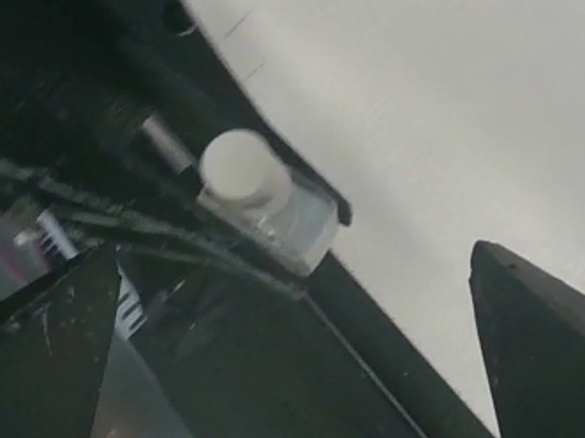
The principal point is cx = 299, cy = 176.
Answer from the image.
- Report x, y, z in meters for the small bottle, relative to the camera, with axes x forward, y right, z down.
= (0.166, -0.007, 0.006)
